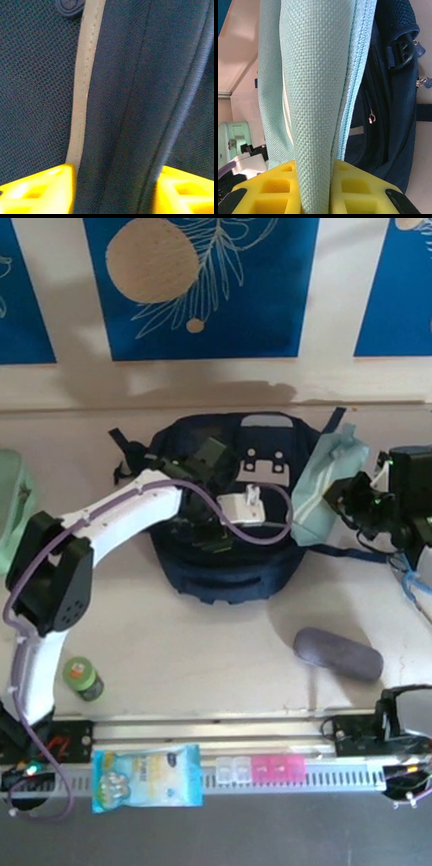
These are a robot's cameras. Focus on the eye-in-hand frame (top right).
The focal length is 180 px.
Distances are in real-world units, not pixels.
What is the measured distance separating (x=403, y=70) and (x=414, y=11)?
0.373 ft

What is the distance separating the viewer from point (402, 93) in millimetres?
203

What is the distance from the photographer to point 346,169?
8.0 cm

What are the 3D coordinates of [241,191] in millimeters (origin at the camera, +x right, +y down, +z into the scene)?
(-30, 30, 60)

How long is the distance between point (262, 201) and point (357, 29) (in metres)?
0.067

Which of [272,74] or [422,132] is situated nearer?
[272,74]

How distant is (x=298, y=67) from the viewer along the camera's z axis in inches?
2.13

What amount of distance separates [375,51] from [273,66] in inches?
5.74

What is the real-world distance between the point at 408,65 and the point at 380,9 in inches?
2.99

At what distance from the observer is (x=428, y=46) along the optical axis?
0.242m

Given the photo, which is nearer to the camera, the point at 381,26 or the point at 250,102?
the point at 381,26

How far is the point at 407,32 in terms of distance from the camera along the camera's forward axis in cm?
19.5

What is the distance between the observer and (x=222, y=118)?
2.742 ft

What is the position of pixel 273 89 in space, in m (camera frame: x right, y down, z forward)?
(-0.036, -0.012, 0.120)

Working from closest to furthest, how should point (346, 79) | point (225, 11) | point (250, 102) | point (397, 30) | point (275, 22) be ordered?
1. point (346, 79)
2. point (275, 22)
3. point (397, 30)
4. point (225, 11)
5. point (250, 102)

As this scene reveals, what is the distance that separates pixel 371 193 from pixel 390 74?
0.177 metres

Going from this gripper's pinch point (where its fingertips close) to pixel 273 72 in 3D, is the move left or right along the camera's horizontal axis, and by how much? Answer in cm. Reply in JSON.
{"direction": "left", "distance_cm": 3.1}

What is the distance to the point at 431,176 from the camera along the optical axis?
0.240 m

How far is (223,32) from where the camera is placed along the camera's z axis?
1.710ft

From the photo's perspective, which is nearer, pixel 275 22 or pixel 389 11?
pixel 275 22

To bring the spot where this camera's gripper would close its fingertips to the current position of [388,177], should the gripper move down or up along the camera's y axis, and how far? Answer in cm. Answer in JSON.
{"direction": "down", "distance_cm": 5.1}

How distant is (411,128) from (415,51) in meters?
0.086

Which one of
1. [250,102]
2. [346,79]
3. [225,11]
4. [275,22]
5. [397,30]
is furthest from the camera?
[250,102]

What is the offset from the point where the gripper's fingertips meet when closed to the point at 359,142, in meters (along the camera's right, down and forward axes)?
(0.048, 0.010, 0.126)

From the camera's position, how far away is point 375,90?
223 mm

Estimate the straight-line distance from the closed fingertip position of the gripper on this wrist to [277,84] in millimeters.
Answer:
63

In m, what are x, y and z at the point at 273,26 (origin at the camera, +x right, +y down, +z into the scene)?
(-0.034, -0.053, 0.113)
